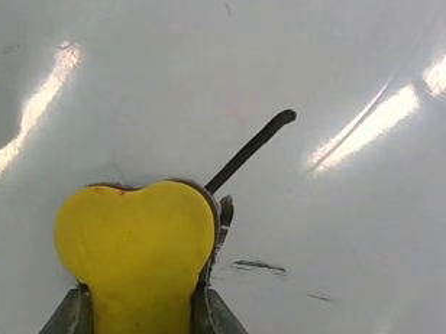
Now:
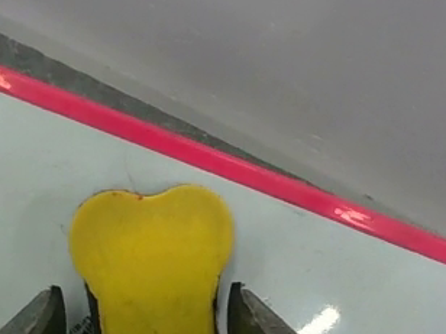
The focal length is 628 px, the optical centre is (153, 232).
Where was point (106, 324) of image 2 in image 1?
moved
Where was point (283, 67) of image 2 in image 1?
out of view
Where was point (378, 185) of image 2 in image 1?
out of view
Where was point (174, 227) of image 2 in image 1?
moved
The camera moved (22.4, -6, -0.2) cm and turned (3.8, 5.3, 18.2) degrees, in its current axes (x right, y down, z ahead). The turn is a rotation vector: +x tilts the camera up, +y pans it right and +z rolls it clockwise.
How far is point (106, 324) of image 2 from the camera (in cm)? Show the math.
Match in image 1: it moved, so can't triangulate
Estimated depth ≈ 14.6 cm
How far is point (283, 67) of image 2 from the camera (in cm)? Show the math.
Match in image 1: out of view, so can't triangulate
Estimated depth ≈ 42.1 cm
